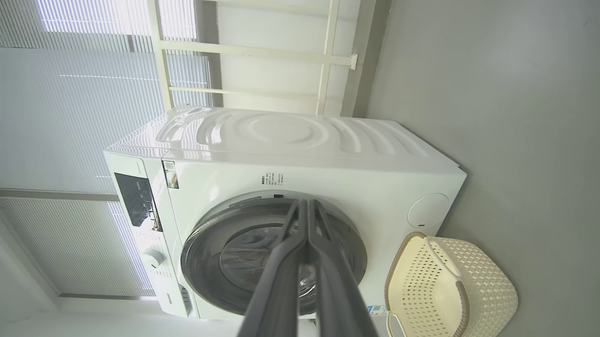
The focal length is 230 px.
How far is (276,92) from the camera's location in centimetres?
123.3

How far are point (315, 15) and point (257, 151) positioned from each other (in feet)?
3.088

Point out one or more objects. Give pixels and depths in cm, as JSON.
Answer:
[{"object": "white railing", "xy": [263, 52], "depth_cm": 105.0}, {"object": "cream basket", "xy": [449, 289], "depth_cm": 59.3}, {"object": "washing machine", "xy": [291, 145], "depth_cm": 56.2}]

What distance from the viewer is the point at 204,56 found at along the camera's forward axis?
115.7 centimetres

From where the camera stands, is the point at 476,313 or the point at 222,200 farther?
the point at 222,200

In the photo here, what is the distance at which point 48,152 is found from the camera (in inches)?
57.00

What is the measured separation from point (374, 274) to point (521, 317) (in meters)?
0.334

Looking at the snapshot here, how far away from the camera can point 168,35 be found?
1.109 meters

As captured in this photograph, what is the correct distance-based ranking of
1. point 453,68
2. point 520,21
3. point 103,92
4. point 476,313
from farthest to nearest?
1. point 103,92
2. point 453,68
3. point 520,21
4. point 476,313

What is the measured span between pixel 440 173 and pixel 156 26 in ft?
3.882

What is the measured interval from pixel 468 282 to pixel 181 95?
1.353 m

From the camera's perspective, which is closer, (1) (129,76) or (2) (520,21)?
(2) (520,21)

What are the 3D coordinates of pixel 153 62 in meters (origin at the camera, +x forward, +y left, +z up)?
(1.257, 0.808, 0.571)

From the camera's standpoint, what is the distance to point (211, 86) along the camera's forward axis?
3.951 ft

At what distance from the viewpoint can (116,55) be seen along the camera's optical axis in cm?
124.0

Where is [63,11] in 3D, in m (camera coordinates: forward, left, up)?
(1.125, 1.236, 0.807)

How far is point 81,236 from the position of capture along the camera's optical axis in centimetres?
176.4

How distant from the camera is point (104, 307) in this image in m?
2.049
